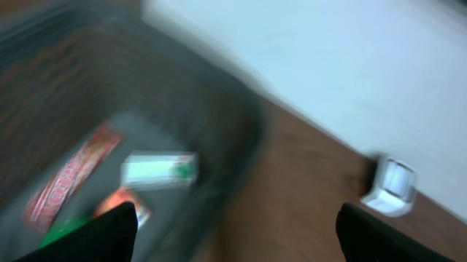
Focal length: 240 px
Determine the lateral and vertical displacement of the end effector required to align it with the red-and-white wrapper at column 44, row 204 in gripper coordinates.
Move 30.8 cm to the left and 20.2 cm down.
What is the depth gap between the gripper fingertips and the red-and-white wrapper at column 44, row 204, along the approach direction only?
21.6 cm.
